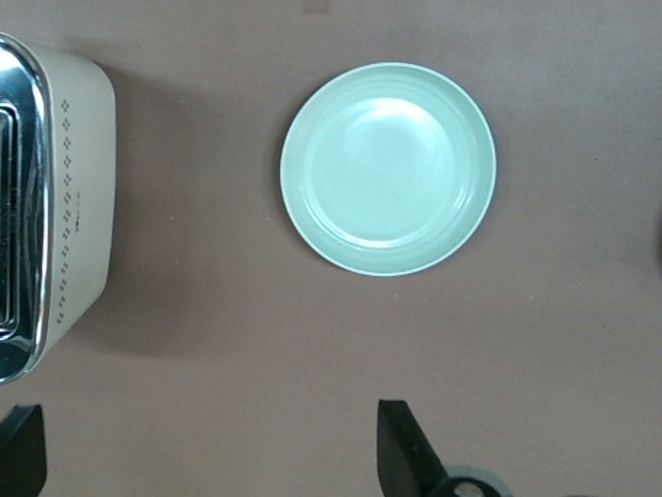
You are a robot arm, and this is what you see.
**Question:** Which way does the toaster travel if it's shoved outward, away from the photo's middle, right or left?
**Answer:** Left

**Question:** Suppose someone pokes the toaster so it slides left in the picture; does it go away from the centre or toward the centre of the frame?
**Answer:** Away from the centre

